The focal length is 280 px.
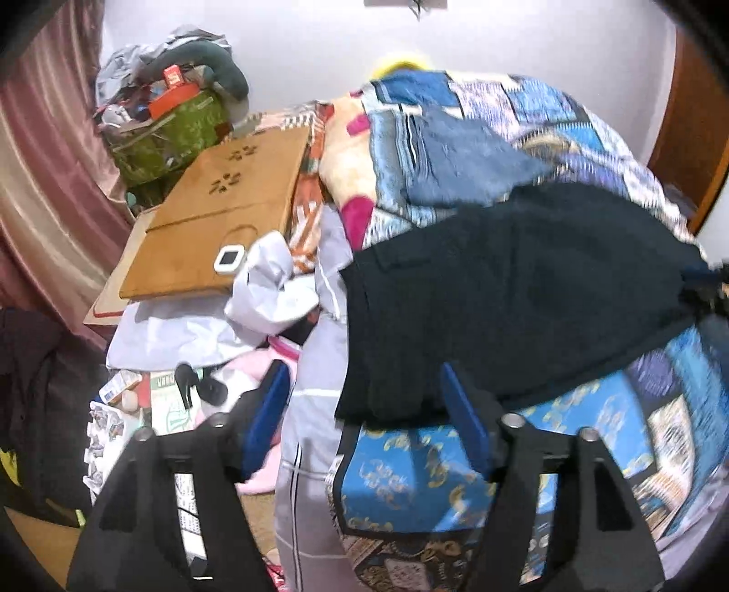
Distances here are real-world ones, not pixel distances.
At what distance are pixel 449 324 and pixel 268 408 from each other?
0.490ft

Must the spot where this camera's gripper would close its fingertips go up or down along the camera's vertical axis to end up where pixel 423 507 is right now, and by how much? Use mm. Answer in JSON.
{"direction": "down", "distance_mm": 83}

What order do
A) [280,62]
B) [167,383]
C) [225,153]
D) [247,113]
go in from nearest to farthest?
[167,383], [225,153], [280,62], [247,113]

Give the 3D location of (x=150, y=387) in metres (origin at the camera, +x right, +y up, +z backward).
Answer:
(-0.367, -0.161, -0.352)

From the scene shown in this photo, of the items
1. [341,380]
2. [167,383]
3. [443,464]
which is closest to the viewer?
[443,464]

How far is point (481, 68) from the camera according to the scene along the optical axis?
1079 mm

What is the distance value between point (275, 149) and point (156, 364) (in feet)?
1.69

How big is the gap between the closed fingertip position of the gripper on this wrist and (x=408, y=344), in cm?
7.8

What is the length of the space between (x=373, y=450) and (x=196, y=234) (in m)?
0.43

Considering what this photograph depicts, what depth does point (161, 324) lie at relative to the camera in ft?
1.33

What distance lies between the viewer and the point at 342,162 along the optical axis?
0.45m

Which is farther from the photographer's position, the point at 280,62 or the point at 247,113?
the point at 247,113

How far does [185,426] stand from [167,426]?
40 mm

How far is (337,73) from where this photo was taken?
1143mm

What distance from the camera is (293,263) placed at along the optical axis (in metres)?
0.39

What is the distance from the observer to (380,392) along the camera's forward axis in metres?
0.19

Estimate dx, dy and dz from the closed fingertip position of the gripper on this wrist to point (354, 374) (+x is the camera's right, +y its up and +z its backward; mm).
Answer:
(-9, -29, -84)

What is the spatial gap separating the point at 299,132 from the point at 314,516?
74.1cm

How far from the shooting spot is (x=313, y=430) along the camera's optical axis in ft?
0.71

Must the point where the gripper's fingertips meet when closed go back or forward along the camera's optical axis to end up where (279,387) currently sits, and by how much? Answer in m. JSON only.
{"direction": "back", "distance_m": 0.035}

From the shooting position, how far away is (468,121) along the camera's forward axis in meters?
0.52

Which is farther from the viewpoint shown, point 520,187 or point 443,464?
point 520,187

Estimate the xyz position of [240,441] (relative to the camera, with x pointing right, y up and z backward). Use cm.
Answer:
(-3.5, -4.2, -6.5)

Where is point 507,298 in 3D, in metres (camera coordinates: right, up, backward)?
(0.107, -0.004, -0.192)

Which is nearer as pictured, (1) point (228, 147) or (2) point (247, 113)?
(1) point (228, 147)

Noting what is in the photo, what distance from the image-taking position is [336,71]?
1.13m

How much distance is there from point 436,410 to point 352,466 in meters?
0.07
